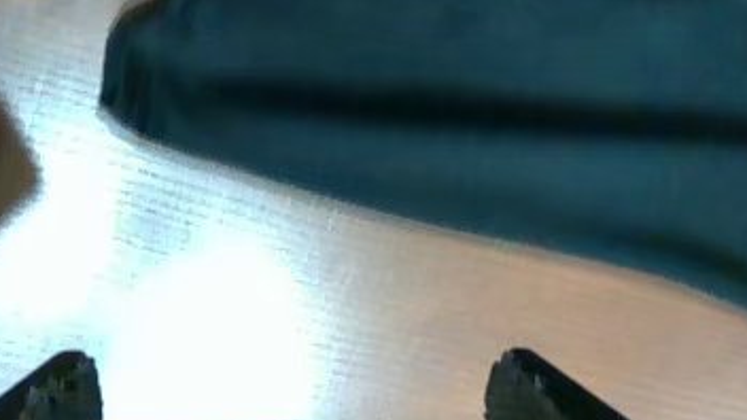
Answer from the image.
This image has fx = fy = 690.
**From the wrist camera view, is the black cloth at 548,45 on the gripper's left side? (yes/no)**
no

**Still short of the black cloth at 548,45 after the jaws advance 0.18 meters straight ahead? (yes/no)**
no

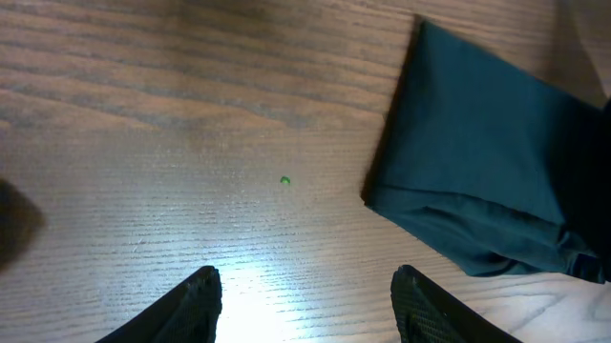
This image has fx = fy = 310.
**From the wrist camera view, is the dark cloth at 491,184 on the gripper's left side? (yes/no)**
no

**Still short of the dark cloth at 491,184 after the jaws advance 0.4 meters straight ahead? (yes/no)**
no

